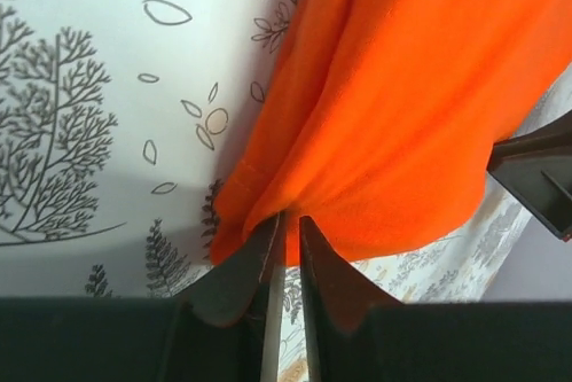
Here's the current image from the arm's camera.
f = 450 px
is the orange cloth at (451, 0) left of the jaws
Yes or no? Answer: No
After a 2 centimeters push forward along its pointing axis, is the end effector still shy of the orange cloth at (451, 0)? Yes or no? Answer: Yes
